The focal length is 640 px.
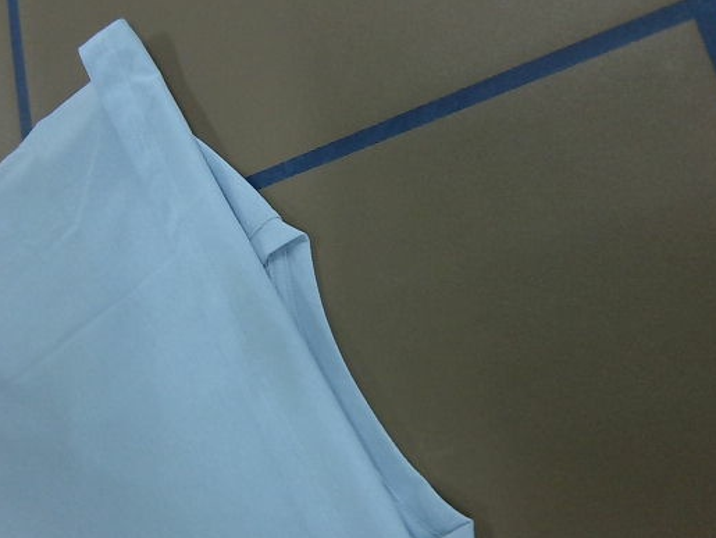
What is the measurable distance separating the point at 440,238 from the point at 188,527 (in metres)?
0.199

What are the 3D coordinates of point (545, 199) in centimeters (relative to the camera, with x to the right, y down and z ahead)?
(8.4, -3.1, 28.9)

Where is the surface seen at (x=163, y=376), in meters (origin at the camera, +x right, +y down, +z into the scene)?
(-0.108, 0.059, 0.356)

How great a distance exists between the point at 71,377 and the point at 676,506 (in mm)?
324

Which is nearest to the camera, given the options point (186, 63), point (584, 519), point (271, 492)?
point (584, 519)

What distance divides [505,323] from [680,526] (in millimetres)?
103

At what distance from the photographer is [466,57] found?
1.028ft

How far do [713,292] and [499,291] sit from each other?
0.279 feet

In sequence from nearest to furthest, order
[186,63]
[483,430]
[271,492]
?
[483,430], [271,492], [186,63]

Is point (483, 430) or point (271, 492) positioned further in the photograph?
point (271, 492)

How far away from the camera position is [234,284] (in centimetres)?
34.4

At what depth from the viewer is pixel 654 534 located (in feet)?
0.835

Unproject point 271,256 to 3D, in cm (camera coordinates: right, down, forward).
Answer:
(-4.6, -0.7, 33.9)

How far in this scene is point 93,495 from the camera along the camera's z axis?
0.364m

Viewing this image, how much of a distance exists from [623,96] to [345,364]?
0.580ft

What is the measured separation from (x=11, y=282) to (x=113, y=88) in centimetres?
14.2

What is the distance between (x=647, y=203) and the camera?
0.891 ft

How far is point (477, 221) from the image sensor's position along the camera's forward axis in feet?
0.984

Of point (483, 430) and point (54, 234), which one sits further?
point (54, 234)

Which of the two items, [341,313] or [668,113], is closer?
[668,113]

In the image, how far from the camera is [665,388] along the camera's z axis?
0.260 metres

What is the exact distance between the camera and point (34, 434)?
38.8cm

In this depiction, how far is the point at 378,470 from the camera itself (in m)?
0.302
